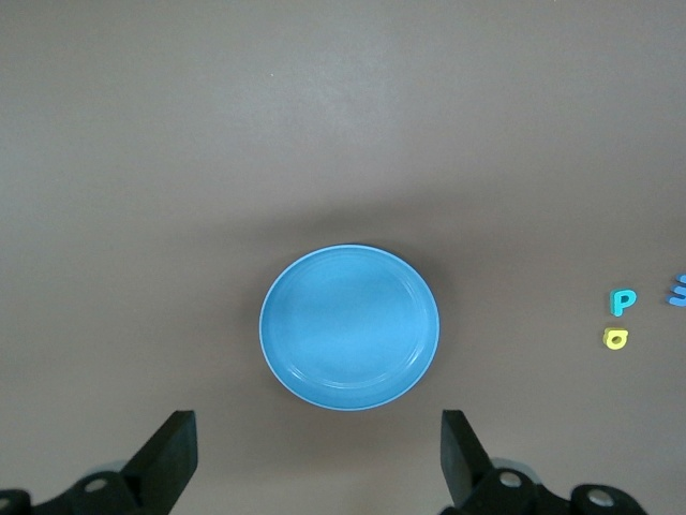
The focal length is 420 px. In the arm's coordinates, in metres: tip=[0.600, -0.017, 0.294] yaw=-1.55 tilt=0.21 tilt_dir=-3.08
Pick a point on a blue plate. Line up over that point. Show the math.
Blue plate: at (348, 319)
Where the gripper would land: (333, 238)
Offset right in the image ≈ 0.015 m
Offset up in the image ≈ -0.092 m
Image right, in the arm's axes = (cos(yaw), sin(yaw)) = (cos(-1.55), sin(-1.55)) = (0.021, -1.000)
Image up, in the arm's axes = (-sin(yaw), cos(yaw)) = (1.000, 0.021)
Move = offset right × image right + offset up × image up = 0.015 × (0.021, -1.000) + (-0.092) × (1.000, 0.021) = (-0.092, -0.017) m
Goal = tip + move = (0.600, -0.017) + (-0.092, -0.017) = (0.508, -0.034) m
Length of the move = √((-0.092)² + (-0.017)²) = 0.094 m
Lined up before the move (within 0.02 m)? 0.094 ≥ 0.02, so no
